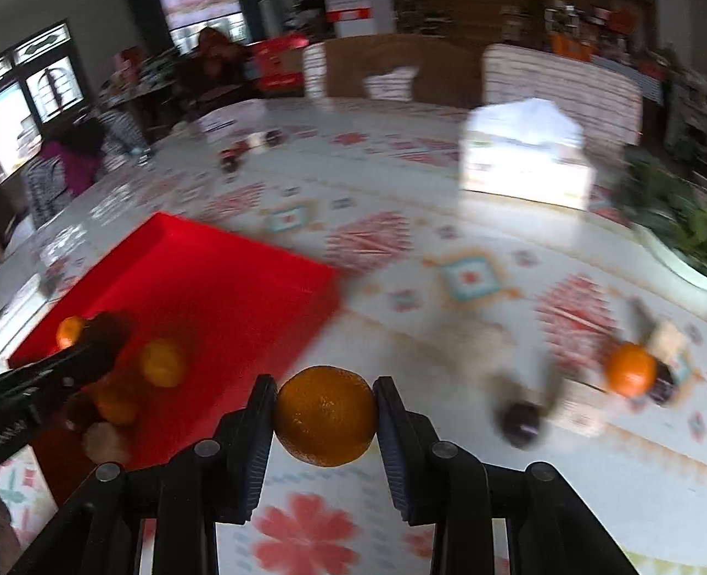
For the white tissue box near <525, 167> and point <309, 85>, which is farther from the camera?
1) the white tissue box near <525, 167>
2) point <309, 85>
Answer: 2)
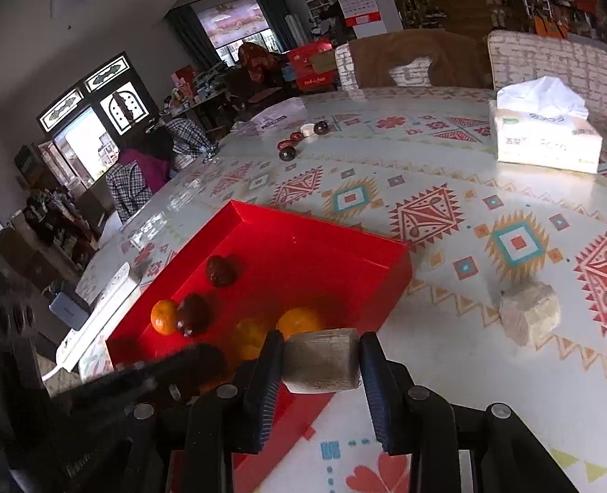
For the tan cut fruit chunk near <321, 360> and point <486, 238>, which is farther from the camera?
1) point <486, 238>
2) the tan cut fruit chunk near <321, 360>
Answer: 1)
